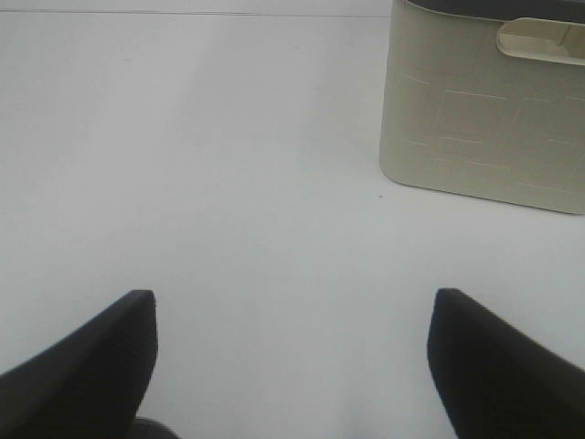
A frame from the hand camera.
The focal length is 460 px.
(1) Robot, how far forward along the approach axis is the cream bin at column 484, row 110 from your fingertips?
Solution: about 26.0 cm
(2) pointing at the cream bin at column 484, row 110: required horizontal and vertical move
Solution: 15.6 cm to the right, 1.2 cm up
